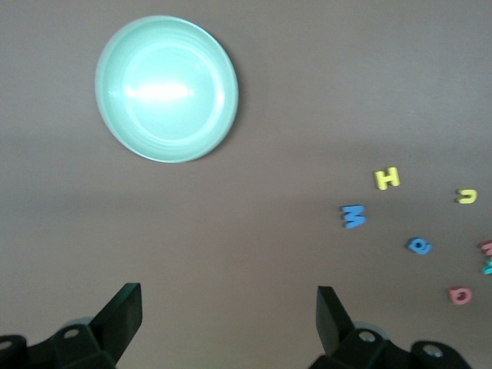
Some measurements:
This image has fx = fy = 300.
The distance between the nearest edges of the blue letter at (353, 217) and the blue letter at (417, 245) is 8.6 cm.
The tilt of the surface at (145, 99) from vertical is 88°.
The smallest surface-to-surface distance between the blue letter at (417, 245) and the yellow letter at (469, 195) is 8.0 cm.
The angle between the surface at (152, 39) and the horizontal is 25°.
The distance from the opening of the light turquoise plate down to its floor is 2.2 cm.
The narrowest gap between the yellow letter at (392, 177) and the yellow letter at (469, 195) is 10.0 cm.
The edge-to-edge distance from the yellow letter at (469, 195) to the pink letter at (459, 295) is 15.2 cm.
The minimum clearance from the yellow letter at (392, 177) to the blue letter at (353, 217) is 3.8 cm.
